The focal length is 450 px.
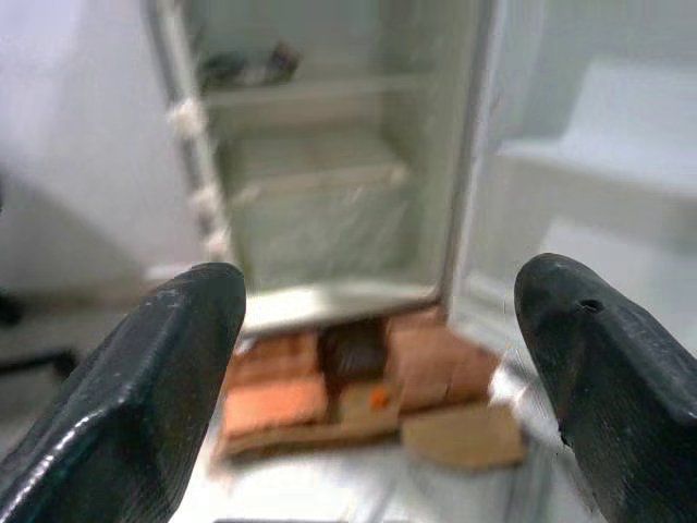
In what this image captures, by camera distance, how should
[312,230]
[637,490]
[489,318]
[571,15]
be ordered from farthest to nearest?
[312,230] → [489,318] → [571,15] → [637,490]

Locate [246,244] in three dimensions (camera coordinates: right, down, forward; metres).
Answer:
(-0.190, -0.031, 0.815)

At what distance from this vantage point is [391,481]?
0.821 m

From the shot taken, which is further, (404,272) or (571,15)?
(404,272)

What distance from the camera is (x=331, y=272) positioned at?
90.1 cm

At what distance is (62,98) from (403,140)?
0.702 m

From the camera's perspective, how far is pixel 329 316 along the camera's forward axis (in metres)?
0.851

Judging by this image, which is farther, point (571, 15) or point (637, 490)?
point (571, 15)

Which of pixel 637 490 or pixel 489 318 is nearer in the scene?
pixel 637 490

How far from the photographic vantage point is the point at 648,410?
0.197 ft

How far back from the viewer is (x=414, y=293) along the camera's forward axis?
88.4cm

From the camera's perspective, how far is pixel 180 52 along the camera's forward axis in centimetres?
54.3

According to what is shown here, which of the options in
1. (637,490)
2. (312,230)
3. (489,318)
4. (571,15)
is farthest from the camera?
(312,230)

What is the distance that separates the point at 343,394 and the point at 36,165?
33.06 inches

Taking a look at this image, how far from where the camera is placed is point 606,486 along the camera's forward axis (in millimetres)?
70

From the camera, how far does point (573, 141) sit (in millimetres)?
546

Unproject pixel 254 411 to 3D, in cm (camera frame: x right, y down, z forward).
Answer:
(-18.9, 29.3, 87.2)

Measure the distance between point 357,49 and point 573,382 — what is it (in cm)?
93.8

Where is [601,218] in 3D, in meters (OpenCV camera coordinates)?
(0.309, -0.053, 0.545)

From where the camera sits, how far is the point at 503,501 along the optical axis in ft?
2.621

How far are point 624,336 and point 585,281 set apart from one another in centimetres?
1.7

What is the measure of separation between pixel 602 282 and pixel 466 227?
0.574 metres
